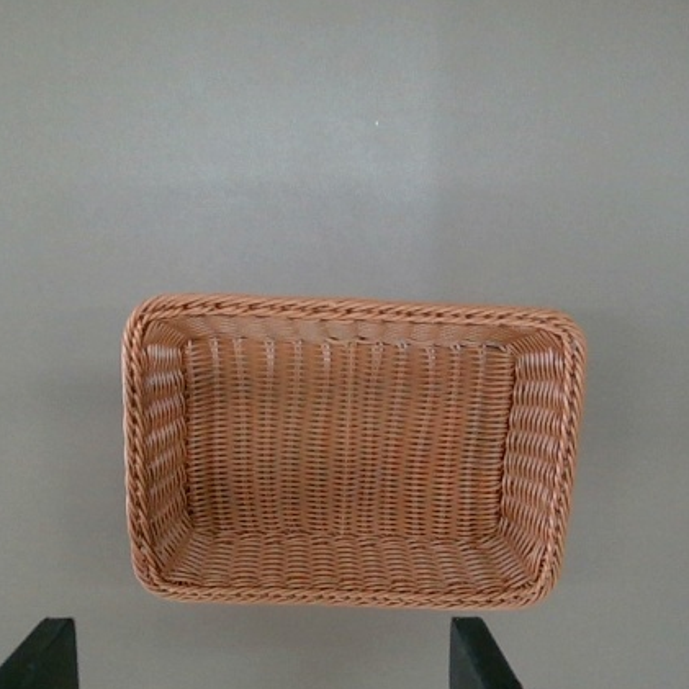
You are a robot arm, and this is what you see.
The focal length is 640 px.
In a straight line, how far is the brown basket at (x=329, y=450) from the fingertips? 371mm
